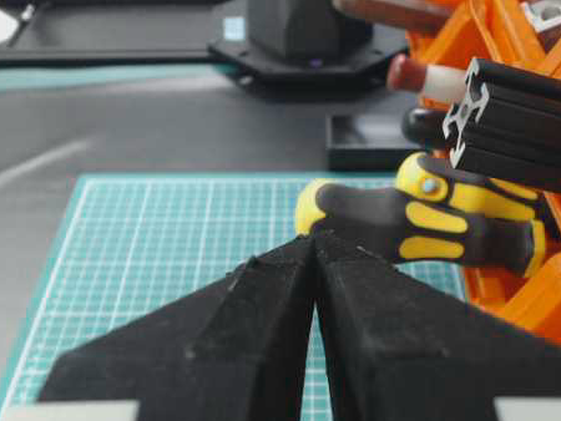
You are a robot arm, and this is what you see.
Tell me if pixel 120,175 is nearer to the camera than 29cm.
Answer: nope
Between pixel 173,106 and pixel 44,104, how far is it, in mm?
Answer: roughly 105mm
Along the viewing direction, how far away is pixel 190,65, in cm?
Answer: roughly 69.7cm
